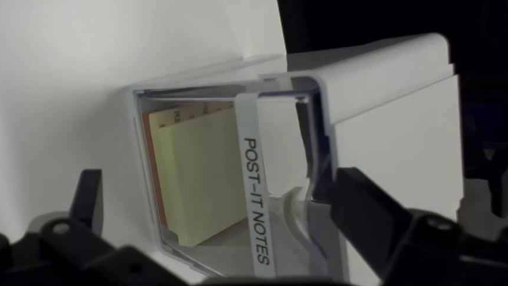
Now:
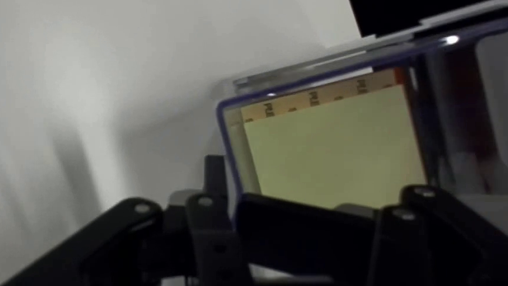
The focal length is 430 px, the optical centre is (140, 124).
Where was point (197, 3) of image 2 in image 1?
out of view
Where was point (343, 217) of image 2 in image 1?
on the gripper
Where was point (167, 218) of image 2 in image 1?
on the gripper
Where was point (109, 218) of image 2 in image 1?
on the gripper
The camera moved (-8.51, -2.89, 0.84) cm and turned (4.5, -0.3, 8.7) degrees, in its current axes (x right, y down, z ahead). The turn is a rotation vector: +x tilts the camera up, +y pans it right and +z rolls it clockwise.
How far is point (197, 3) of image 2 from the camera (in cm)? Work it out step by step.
Same point in image 1: out of view, so can't triangulate
Estimated depth: about 24.5 cm
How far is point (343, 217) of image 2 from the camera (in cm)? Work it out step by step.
Same point in image 1: it moves with the camera, so can't triangulate
Estimated depth: about 12.0 cm
